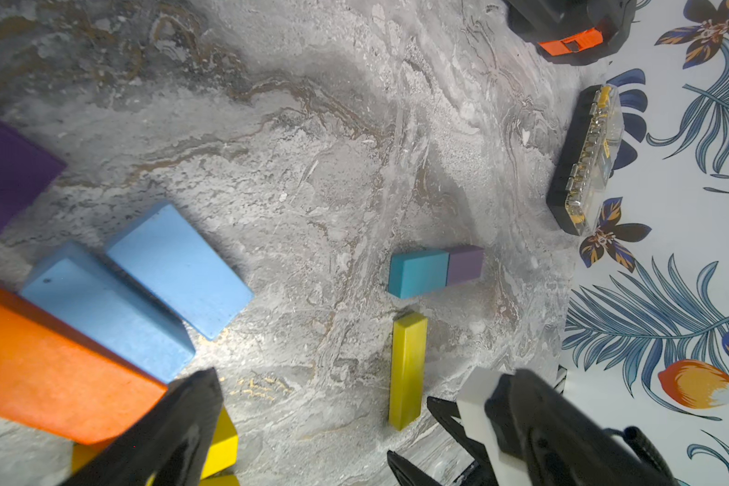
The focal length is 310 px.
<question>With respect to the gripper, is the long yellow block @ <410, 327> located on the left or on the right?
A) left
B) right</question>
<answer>B) right</answer>
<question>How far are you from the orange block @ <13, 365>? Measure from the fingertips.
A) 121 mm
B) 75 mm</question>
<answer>A) 121 mm</answer>
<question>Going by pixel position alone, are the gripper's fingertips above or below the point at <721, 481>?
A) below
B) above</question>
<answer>B) above</answer>
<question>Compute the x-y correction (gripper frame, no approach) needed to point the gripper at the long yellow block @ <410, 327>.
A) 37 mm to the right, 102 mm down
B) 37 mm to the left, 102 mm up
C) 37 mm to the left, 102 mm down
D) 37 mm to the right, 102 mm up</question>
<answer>A) 37 mm to the right, 102 mm down</answer>
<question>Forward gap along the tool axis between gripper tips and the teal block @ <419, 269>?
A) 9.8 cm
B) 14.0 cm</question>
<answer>B) 14.0 cm</answer>
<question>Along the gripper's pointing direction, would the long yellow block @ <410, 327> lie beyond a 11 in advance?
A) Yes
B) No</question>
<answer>B) No</answer>
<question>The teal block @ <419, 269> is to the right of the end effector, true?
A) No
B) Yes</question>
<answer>B) Yes</answer>
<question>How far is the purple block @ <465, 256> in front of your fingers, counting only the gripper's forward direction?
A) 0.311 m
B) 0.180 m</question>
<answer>B) 0.180 m</answer>
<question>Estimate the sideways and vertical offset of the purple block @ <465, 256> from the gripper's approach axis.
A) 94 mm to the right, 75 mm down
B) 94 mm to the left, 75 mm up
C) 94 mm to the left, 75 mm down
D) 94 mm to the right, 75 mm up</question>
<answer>A) 94 mm to the right, 75 mm down</answer>
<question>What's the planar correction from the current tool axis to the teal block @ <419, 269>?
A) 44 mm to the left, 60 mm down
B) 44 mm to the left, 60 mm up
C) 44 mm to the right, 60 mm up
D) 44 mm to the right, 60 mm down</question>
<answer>D) 44 mm to the right, 60 mm down</answer>
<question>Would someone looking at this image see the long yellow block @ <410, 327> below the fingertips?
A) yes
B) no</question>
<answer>B) no</answer>
